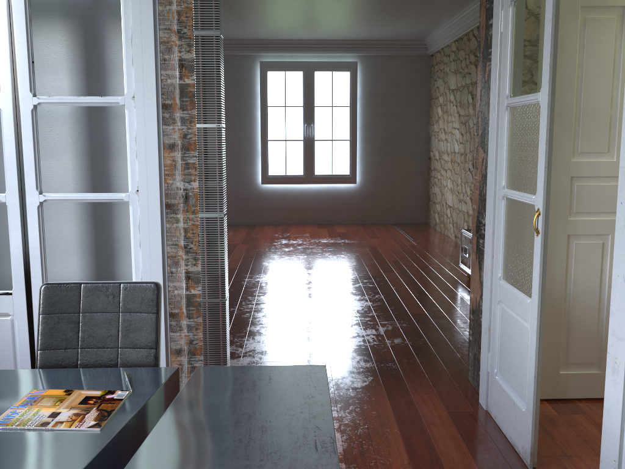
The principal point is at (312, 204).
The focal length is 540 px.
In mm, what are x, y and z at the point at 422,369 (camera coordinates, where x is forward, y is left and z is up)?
(3372, -687, -1028)

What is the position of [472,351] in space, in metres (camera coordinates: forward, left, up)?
(3.14, -0.93, -0.86)

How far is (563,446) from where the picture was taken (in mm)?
2524

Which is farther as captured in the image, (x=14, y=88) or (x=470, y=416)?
(x=470, y=416)

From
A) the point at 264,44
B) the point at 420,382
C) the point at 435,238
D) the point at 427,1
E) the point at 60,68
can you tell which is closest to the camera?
the point at 60,68

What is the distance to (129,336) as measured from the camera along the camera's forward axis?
1.92 metres

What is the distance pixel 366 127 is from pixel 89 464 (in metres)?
8.03

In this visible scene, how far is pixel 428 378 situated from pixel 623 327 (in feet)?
5.76

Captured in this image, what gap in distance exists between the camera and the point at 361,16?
22.9 ft

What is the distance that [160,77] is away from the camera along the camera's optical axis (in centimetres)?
239

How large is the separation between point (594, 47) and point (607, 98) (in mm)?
266

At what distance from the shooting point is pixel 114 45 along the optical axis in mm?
2710

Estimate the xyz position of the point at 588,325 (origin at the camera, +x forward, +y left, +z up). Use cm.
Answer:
(291, -149, -65)

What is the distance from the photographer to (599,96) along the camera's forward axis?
9.08ft

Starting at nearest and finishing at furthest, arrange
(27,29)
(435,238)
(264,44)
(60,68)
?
(27,29), (60,68), (435,238), (264,44)

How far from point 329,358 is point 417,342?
68cm

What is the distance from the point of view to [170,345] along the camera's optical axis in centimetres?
255

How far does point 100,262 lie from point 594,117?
2670 mm

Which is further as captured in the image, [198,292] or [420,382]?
[420,382]

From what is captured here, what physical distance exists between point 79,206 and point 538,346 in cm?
230

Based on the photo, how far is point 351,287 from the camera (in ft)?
17.2

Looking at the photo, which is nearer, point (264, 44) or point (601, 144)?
point (601, 144)

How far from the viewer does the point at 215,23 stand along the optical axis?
7.66 feet
